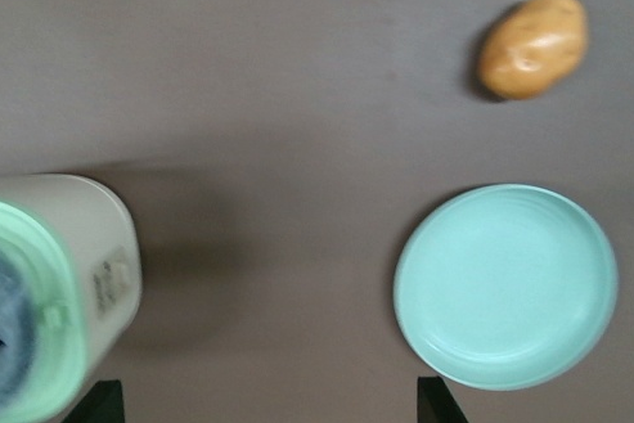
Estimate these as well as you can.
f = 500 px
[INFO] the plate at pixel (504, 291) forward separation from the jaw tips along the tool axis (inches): 12
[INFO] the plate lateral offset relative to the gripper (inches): right by 8
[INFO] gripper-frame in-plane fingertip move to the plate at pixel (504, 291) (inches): right by 8; down by 3
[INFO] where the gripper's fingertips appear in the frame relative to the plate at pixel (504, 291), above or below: below
